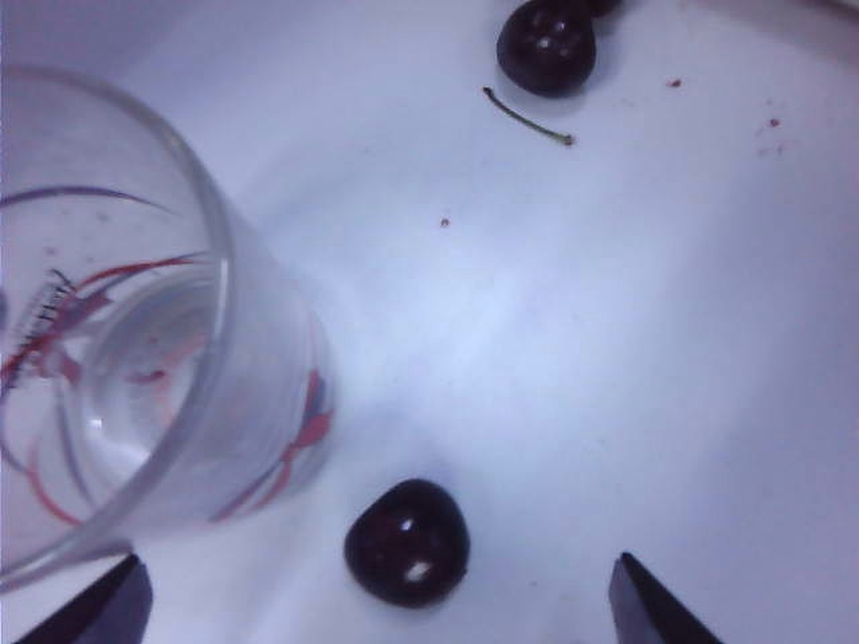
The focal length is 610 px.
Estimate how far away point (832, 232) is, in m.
0.177
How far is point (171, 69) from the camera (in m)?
0.202
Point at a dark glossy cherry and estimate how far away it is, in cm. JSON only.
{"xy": [407, 544], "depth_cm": 14.1}
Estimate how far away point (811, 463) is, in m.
0.162
